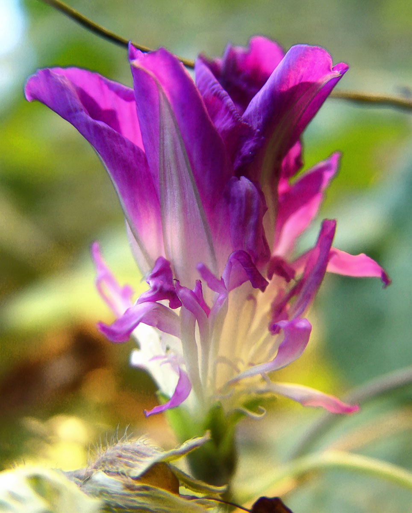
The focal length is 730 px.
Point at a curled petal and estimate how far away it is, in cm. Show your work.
Position in the image: (110, 143)
Edge pixels: (66, 69), (162, 254)
Size in pixels = sqrt((162 - 66)^2 + (254 - 69)^2) = 208 px
Real size: about 2.7 cm
Distance from the camera = focal length * real size / size in pixels = 730 * 2.7 / 208 = 9.5 cm
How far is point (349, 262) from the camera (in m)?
0.103
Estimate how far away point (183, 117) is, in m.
0.089
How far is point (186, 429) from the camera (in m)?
0.107
